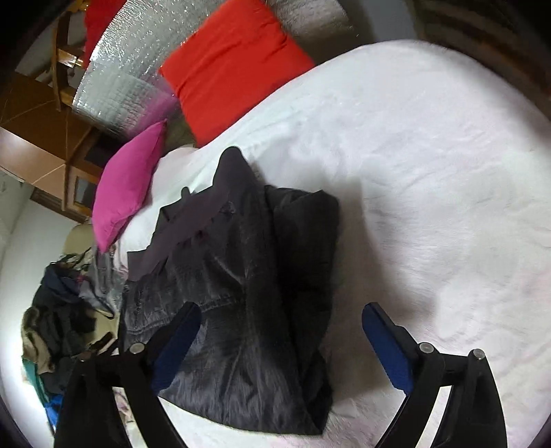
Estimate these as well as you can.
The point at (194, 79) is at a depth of 430 mm.
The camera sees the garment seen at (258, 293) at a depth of 147 mm.
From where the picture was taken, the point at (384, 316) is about 89 mm away.
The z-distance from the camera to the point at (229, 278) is 174 mm.
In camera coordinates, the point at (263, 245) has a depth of 168 mm.
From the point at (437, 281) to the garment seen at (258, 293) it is 128 mm.
